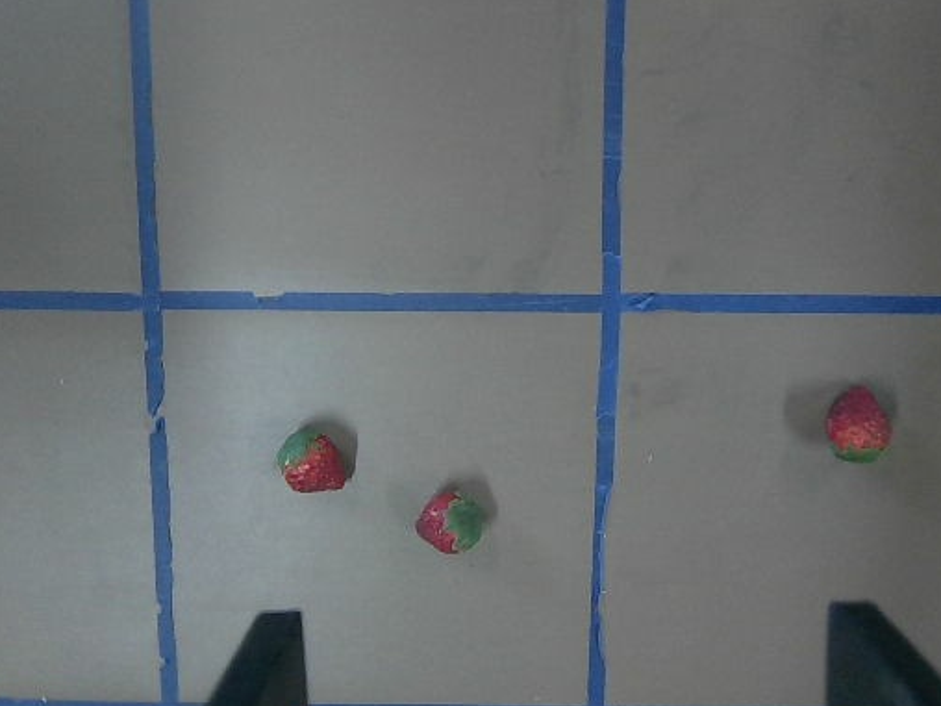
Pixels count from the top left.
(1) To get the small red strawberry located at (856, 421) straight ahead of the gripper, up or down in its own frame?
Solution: Down
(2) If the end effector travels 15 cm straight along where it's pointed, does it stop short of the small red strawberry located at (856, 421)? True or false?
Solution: True
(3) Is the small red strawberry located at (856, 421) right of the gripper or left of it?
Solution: Right
